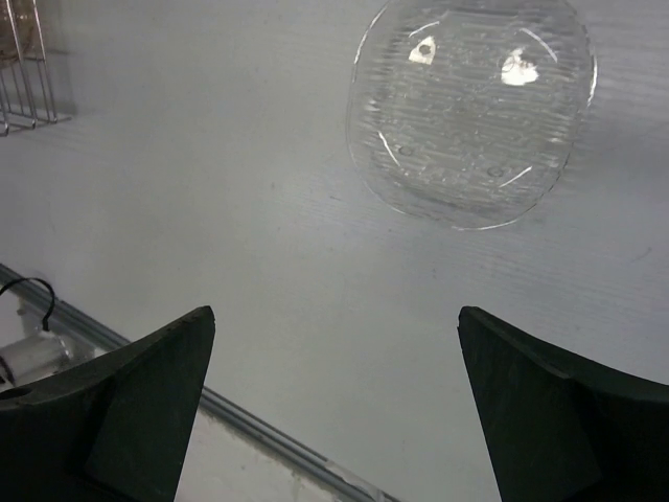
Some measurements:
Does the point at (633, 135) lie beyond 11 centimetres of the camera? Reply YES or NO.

YES

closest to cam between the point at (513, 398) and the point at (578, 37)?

The point at (513, 398)

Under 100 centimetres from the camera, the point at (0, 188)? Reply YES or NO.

YES

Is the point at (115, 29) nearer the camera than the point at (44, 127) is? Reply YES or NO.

YES

